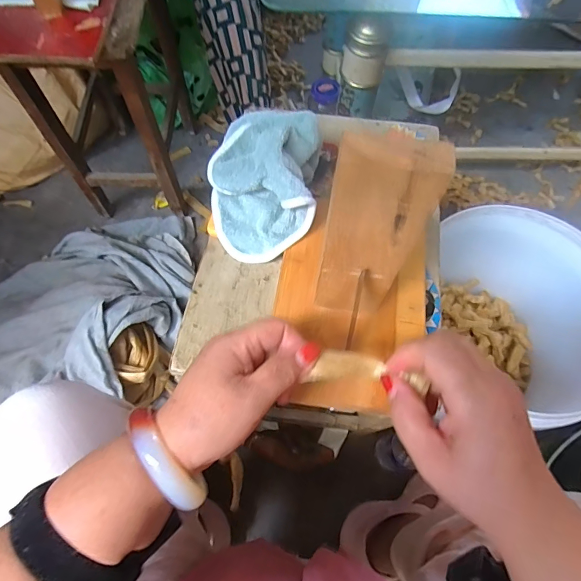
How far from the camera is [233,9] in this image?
0.816m

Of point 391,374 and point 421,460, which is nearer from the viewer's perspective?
point 421,460

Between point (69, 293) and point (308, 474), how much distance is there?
1.865 ft

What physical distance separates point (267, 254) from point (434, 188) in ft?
0.740

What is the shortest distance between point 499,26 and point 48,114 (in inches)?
51.99

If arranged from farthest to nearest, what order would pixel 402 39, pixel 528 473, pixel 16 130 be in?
pixel 16 130
pixel 402 39
pixel 528 473

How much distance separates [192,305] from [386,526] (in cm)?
50.9

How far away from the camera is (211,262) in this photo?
16.49 inches

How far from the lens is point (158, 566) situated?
13.88 inches

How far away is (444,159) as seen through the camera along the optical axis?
0.198m

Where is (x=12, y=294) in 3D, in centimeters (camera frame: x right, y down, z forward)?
(-59.0, 0.7, 84.6)

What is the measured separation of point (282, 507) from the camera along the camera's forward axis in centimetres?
73.2

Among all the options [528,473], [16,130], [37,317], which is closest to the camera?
[528,473]

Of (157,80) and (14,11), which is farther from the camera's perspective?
(157,80)

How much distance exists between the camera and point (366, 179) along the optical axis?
20.8 centimetres

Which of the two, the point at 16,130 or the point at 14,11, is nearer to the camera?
the point at 14,11

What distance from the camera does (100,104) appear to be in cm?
99.9

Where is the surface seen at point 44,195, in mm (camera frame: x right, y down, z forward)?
(-634, -244, 1029)

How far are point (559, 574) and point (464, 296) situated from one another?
0.603m

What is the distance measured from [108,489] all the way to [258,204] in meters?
0.287

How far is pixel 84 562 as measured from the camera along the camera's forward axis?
0.214 m

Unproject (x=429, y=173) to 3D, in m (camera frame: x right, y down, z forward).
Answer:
(0.069, -0.058, 0.197)

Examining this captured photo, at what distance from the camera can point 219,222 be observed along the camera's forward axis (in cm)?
41.8
